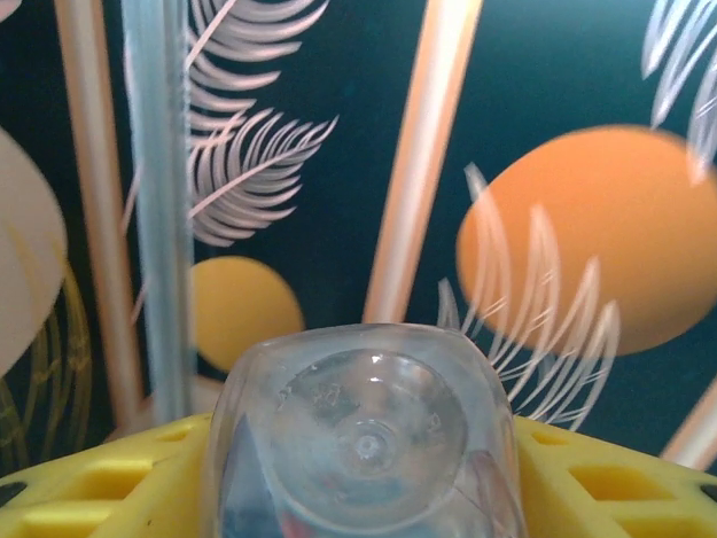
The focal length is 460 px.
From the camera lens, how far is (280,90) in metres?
0.423

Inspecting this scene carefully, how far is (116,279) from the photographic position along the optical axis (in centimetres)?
47.1

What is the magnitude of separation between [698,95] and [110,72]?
0.478 meters

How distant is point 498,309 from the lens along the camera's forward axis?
0.464 metres

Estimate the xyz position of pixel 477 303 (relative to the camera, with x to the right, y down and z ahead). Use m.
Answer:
(0.122, 0.035, 0.468)

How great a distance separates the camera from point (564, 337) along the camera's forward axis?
1.507ft

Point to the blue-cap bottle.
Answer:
(368,441)

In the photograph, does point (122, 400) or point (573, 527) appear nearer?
point (573, 527)

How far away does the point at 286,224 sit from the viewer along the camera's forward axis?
484mm

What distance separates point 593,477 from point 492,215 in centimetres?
37.3

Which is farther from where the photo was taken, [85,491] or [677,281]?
[677,281]

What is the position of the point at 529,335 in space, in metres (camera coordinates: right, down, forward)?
(0.176, 0.069, 0.468)

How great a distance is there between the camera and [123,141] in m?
0.428

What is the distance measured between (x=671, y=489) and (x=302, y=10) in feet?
1.387

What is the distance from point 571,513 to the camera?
60 mm

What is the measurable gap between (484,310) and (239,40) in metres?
0.352

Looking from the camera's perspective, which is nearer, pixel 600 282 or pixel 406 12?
pixel 406 12

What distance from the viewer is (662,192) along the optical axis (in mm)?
378
